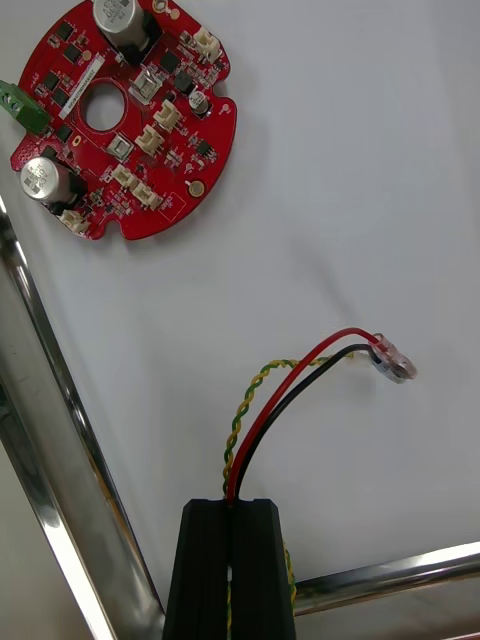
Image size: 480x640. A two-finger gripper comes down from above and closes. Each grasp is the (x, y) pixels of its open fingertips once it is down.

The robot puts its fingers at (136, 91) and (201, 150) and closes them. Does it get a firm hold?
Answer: Yes

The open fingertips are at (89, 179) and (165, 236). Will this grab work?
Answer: No

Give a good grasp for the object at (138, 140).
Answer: [[133, 105], [189, 154]]

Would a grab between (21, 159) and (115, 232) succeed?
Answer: Yes

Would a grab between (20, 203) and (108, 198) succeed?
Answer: Yes

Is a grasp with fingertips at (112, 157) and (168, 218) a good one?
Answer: Yes

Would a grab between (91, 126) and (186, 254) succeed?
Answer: Yes

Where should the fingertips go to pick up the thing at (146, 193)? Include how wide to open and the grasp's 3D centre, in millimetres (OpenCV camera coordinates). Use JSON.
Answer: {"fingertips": [[104, 154], [174, 223]], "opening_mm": 39, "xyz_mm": [-35, -50, 150]}

